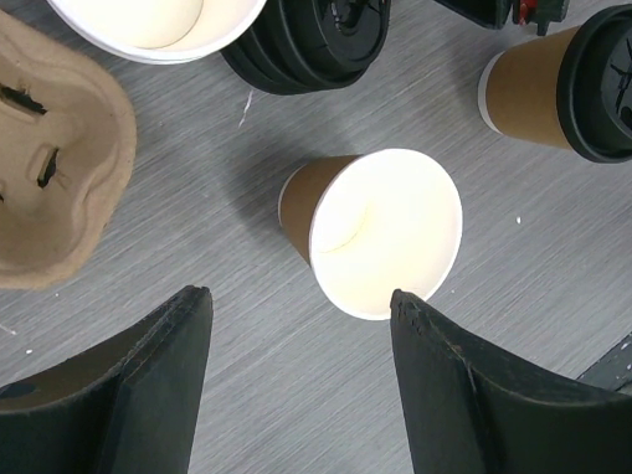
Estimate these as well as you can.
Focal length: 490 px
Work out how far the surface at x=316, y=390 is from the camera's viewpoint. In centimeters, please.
36.0 centimetres

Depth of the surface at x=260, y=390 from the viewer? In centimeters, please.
34.2 centimetres

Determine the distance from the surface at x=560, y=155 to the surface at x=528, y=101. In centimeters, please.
12.2 centimetres

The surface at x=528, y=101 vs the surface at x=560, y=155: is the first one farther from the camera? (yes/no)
no

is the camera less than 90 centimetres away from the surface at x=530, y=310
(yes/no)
yes

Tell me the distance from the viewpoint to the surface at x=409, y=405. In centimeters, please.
12.5 centimetres

